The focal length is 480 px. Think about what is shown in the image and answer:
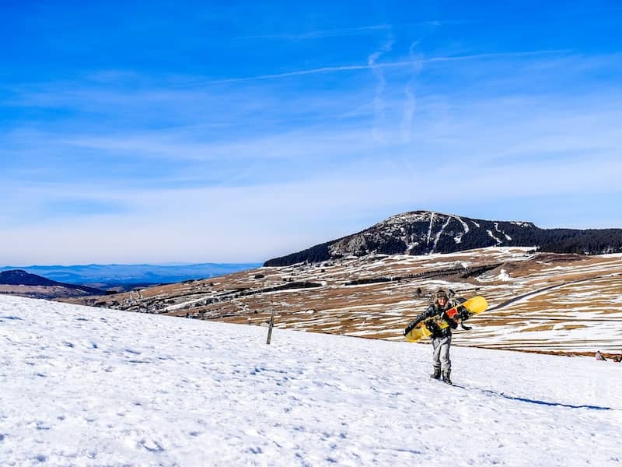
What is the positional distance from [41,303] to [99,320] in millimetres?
6526

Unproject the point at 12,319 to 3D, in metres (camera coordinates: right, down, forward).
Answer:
(-13.01, 3.74, 20.77)

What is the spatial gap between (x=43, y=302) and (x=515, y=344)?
70834 millimetres

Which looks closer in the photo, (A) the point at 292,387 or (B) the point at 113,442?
(B) the point at 113,442

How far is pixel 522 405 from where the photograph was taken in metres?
19.4

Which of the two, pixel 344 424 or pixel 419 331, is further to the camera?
pixel 419 331

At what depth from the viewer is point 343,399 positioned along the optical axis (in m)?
15.6

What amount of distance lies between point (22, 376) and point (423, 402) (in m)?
12.6

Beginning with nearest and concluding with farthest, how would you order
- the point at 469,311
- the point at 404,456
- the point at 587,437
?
the point at 404,456 → the point at 587,437 → the point at 469,311

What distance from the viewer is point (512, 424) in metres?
15.4

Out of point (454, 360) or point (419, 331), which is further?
point (454, 360)

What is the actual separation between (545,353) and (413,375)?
118 feet

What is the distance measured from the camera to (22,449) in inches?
315

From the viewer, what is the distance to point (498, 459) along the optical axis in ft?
38.6

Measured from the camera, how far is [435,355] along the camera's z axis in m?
22.1

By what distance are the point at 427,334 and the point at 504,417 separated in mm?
5522

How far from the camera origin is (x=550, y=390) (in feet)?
82.4

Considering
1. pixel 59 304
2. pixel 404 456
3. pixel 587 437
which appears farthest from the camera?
pixel 59 304

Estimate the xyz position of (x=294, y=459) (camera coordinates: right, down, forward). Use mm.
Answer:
(-334, 4513, 9531)

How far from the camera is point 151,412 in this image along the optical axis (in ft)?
35.7

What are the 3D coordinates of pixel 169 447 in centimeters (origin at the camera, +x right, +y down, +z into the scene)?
(-268, 405, 905)

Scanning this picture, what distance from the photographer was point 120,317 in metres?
30.2

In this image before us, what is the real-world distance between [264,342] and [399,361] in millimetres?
8415
